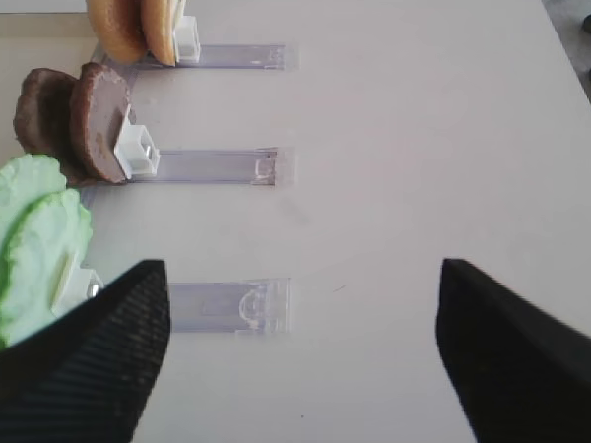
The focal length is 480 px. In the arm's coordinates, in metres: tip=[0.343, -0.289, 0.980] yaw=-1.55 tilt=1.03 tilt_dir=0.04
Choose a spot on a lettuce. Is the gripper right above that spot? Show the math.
Lettuce: pixel (31, 237)
Going straight down, the gripper lands at: (311, 431)
Gap right in the image: about -0.127 m
Gap up in the image: about 0.064 m
Image right, in the arm's axes = (cos(yaw), sin(yaw)) = (cos(-1.55), sin(-1.55)) = (0.021, -1.000)
Image up, in the arm's axes = (-sin(yaw), cos(yaw)) = (1.000, 0.021)
Move = gap right * image right + gap up * image up = -0.127 * (0.021, -1.000) + 0.064 * (1.000, 0.021) = (0.061, 0.128) m
Target = tip + move = (0.343, -0.289) + (0.061, 0.128) = (0.404, -0.161) m
Distance to move = sqrt(0.061^2 + 0.128^2) = 0.142 m
Lined up (within 0.02 m)? 0.142 >= 0.02, so no
